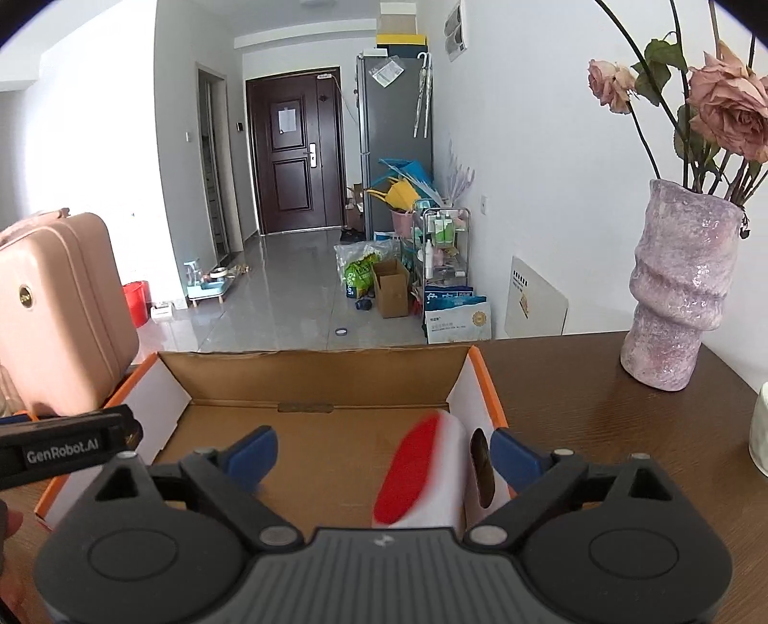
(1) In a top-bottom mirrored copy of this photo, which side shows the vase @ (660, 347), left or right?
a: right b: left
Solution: a: right
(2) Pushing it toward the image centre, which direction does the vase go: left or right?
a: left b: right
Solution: a: left
